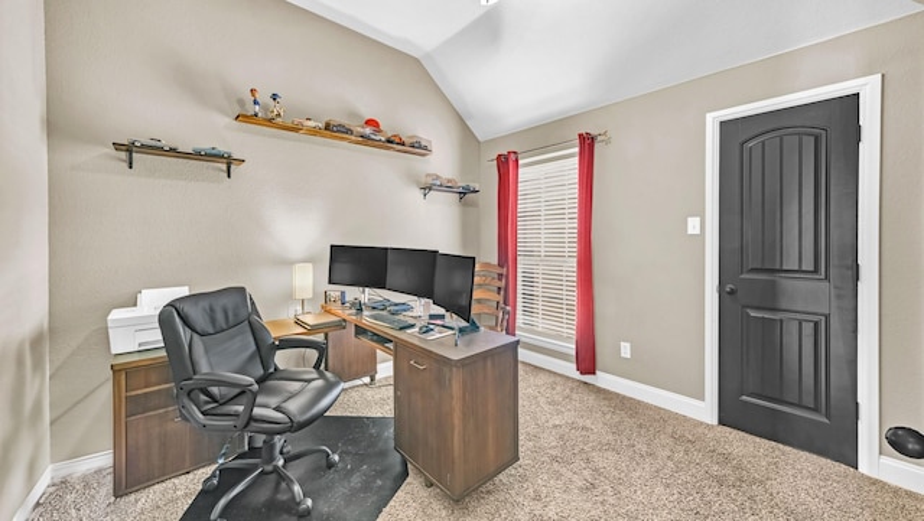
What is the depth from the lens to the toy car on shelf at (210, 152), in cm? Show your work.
Opposite edges: (192, 149), (233, 154)
Real size across the view ≈ 27.3 cm
Apparent size = sqrt((233 - 192)^2 + (154 - 149)^2) = 41 px
Focal length ≈ 380 px
Depth = focal length * real size / apparent size = 380 * 27.3 / 41 = 253.0 cm
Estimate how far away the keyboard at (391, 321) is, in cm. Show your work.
Opposite edges: (364, 313), (413, 328)
Real size across the view ≈ 32.8 cm
Apparent size = sqrt((413 - 364)^2 + (328 - 313)^2) = 51 px
Depth = focal length * real size / apparent size = 380 * 32.8 / 51 = 244.4 cm
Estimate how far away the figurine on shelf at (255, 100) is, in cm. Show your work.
Opposite edges: (254, 87), (257, 117)
Real size across the view ≈ 21.3 cm
Apparent size = sqrt((257 - 254)^2 + (117 - 87)^2) = 30 px
Depth = focal length * real size / apparent size = 380 * 21.3 / 30 = 269.8 cm
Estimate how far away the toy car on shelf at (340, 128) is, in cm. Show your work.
Opposite edges: (323, 124), (353, 130)
Real size across the view ≈ 24.5 cm
Apparent size = sqrt((353 - 323)^2 + (130 - 124)^2) = 31 px
Depth = focal length * real size / apparent size = 380 * 24.5 / 31 = 300.3 cm
